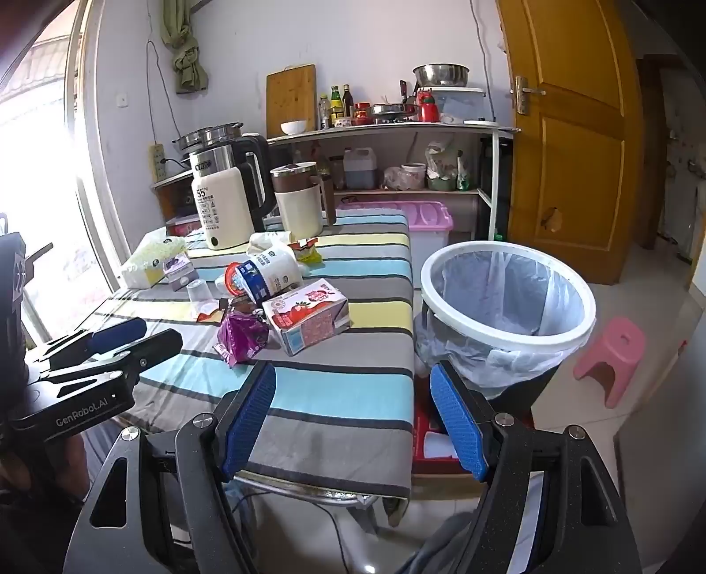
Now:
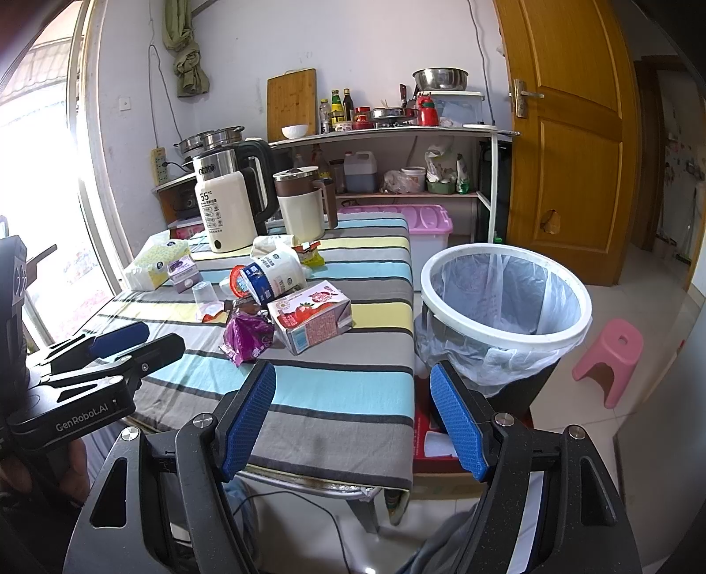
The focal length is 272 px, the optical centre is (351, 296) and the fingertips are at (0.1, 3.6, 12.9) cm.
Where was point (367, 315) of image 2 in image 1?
[365, 314]
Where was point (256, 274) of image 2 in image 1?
[251, 272]
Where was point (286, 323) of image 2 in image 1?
[281, 323]
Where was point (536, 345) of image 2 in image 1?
[540, 347]
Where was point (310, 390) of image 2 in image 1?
[305, 393]
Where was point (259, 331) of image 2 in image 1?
[253, 331]
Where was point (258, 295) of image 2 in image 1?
[253, 294]
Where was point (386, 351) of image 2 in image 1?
[384, 352]
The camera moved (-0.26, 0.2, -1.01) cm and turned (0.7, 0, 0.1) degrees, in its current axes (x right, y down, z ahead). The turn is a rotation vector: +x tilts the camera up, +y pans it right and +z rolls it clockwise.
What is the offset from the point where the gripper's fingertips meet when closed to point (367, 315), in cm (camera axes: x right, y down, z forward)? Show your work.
Same point in image 1: (365, 314)
Lens distortion: small
Without the rotation = (365, 314) rotated by (-0.7, 0, -0.1) degrees = (365, 317)
Disparity in x = 365 − 367 = -2 px, too small to triangulate
Depth by eye ≈ 29.8 cm
Right of the camera = (x − centre x) × depth ÷ focal length = (367 − 351) × 29.8 ÷ 272 = 1.8 cm
Down from the camera = (y − centre y) × depth ÷ focal length = (315 − 296) × 29.8 ÷ 272 = 2.1 cm
Offset = (right, down, depth) − fingertips = (1.8, 2.1, 29.8) − (0.1, 3.6, 12.9) = (1.7, -1.5, 16.9) cm
Between the fingers? no
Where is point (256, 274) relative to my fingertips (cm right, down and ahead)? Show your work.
Same point in image 1: (251, 272)
Lens distortion: small
Without the rotation = (251, 272) rotated by (-0.7, 0, -0.1) degrees = (251, 276)
Disparity in x = 251 − 256 = -5 px, too small to triangulate
Depth by eye ≈ 29.0 cm
Right of the camera ≈ -10.6 cm
Down from the camera ≈ -2.5 cm
Offset = (right, down, depth) − fingertips = (-10.6, -2.5, 29.0) − (0.1, 3.6, 12.9) = (-10.7, -6.1, 16.1) cm
Between the fingers? no
